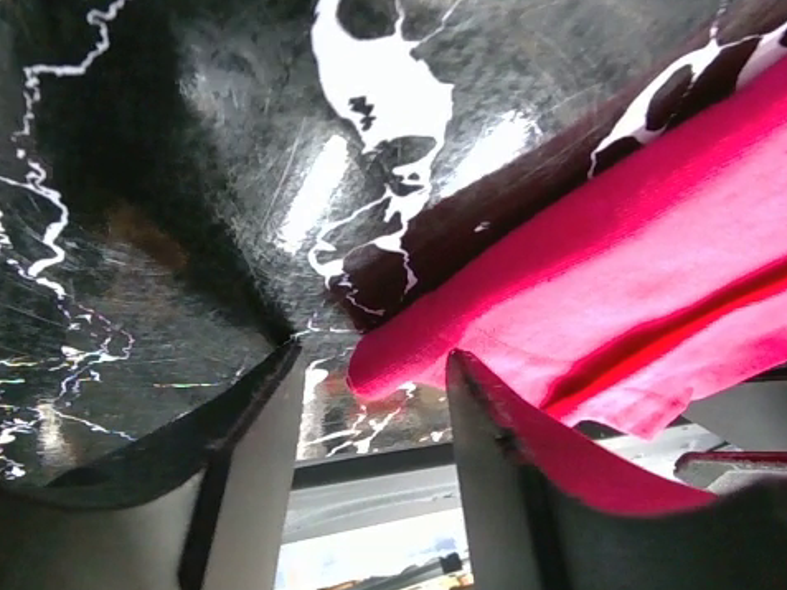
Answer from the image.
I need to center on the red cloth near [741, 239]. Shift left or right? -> right
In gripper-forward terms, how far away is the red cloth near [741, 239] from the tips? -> around 1.8 centimetres
